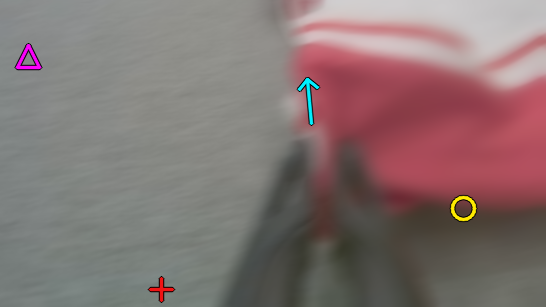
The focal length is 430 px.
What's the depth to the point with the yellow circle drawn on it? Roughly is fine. approx. 0.12 m
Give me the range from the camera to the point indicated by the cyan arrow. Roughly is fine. approx. 0.11 m
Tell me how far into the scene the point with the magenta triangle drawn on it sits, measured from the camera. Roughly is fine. approx. 0.18 m
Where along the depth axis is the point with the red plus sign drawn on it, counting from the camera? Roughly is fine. approx. 0.11 m
